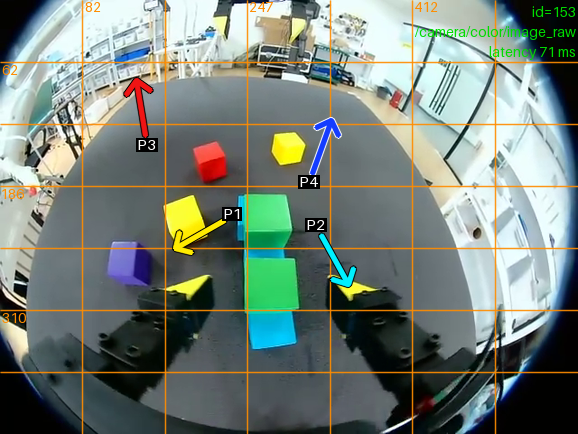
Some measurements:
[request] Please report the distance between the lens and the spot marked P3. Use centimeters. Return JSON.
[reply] {"result_cm": 246.9}
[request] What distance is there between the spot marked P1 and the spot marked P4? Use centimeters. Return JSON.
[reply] {"result_cm": 35.5}
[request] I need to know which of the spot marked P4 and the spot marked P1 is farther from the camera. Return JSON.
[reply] {"result": "spot marked P4"}
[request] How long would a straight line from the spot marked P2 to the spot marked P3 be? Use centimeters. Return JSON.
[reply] {"result_cm": 472.3}
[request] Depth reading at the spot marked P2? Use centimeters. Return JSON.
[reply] {"result_cm": 8.7}
